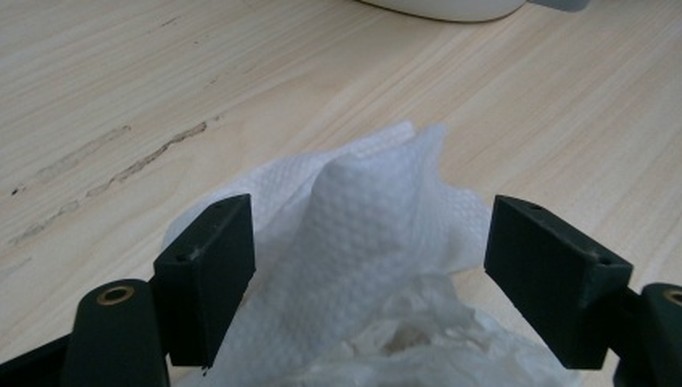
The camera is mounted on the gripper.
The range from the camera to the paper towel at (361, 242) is 0.09 m.
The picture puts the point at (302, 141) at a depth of 0.17 m.
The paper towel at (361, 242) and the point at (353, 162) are 0.02 m apart.
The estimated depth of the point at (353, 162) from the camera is 0.09 m.
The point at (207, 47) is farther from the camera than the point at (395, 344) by 0.09 m.
